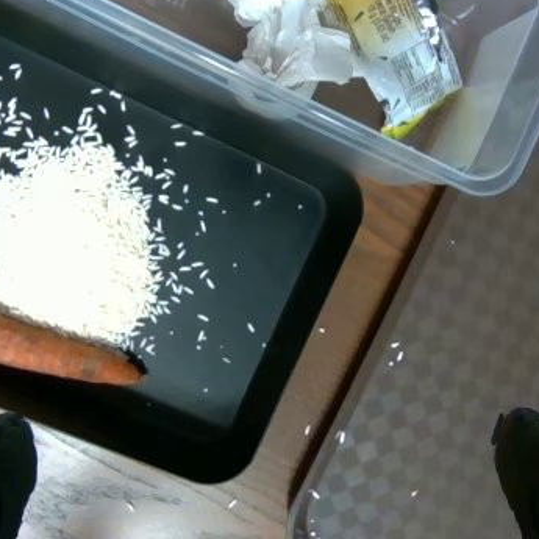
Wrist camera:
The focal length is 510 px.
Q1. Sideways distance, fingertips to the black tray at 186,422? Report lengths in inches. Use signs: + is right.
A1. -1.7

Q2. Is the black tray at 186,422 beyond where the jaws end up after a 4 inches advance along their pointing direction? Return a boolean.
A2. True

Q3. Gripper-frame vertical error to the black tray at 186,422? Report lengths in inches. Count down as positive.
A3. 5.9

